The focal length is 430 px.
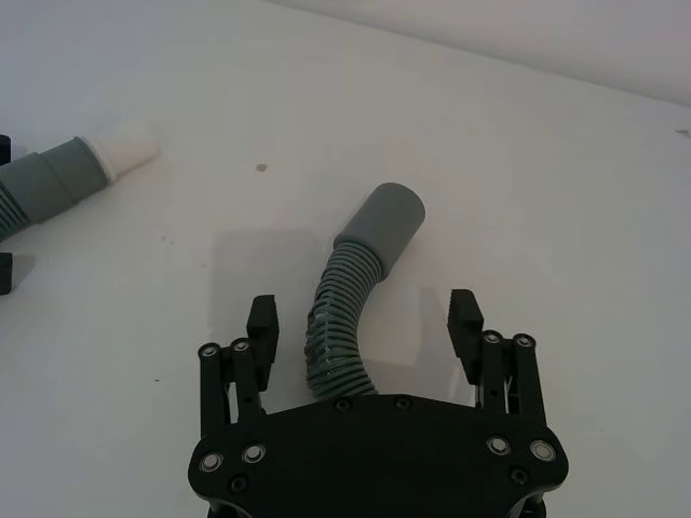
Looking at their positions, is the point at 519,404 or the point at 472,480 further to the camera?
the point at 519,404

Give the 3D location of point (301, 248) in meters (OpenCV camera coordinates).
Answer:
(-0.018, -0.005, 0.187)

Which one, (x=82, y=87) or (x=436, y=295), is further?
(x=82, y=87)

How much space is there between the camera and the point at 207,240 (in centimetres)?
18.8

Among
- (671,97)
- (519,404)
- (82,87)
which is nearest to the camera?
(519,404)

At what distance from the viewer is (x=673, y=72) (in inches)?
12.12

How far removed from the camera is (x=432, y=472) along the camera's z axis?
9.8 centimetres

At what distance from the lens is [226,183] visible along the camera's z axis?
0.663 ft

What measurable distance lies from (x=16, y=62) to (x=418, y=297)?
0.273 m

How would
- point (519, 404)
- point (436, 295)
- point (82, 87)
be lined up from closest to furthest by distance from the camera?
point (519, 404) → point (436, 295) → point (82, 87)

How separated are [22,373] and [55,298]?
0.102 ft

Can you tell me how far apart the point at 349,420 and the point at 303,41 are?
242mm

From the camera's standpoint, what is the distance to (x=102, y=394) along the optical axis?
0.160 m

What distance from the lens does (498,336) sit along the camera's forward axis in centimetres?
15.1

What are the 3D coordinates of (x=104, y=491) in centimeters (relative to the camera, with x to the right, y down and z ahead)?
(-8.3, 8.1, 14.6)

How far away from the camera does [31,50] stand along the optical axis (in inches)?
10.22

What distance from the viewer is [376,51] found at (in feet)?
0.900

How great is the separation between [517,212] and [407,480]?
157 millimetres

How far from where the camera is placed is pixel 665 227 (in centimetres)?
22.7

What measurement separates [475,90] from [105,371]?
252mm

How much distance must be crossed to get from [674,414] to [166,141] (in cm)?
26.1

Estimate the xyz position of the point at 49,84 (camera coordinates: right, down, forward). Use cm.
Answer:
(-17.0, -10.1, 24.3)

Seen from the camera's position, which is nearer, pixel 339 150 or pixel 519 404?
pixel 519 404
